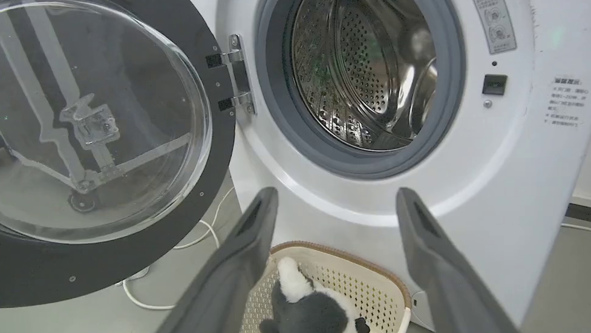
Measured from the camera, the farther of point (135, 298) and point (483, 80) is point (135, 298).
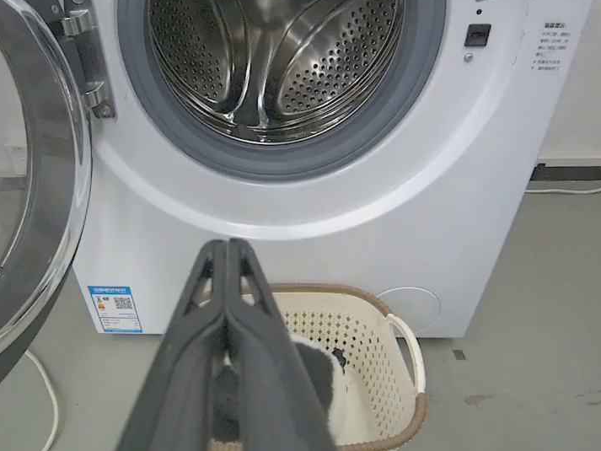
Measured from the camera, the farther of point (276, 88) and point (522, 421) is point (276, 88).
